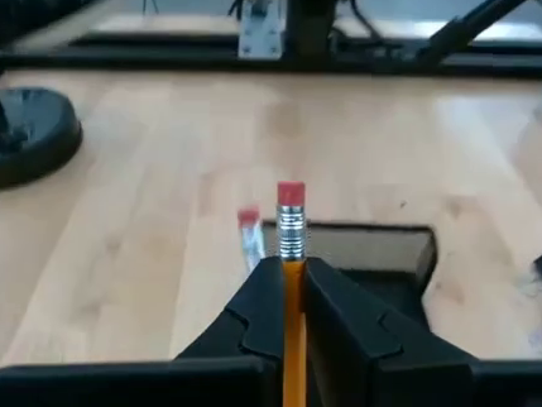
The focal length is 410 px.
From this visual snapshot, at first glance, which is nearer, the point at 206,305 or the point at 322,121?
the point at 206,305

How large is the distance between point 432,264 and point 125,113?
31.9 centimetres

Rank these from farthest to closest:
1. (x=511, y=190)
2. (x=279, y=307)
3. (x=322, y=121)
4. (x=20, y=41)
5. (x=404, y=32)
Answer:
(x=404, y=32), (x=322, y=121), (x=511, y=190), (x=20, y=41), (x=279, y=307)

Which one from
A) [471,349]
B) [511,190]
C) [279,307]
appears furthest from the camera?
[511,190]

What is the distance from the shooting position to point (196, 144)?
37.9cm

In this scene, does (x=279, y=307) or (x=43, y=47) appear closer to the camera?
(x=279, y=307)

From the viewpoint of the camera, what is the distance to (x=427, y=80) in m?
0.484

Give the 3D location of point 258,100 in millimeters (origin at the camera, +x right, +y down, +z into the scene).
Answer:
(-14, -110, 438)

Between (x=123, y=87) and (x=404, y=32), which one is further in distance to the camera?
(x=404, y=32)

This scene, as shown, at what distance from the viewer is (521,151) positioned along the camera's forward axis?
390mm

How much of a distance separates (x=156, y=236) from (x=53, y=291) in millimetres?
76

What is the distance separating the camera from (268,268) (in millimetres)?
98

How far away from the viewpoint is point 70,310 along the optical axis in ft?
0.828

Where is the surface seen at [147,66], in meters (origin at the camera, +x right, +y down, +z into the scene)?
(-0.146, -0.162, 0.474)

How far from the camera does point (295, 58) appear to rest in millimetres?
473

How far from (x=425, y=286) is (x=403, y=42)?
0.348 meters

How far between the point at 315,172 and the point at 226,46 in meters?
0.241

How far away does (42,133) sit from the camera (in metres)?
0.337

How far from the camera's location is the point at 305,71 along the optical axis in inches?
18.94

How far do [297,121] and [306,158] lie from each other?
59mm

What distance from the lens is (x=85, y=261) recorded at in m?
0.280

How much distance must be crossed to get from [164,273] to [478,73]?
429 millimetres

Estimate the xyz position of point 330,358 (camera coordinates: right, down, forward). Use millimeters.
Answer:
(12, 30, 81)
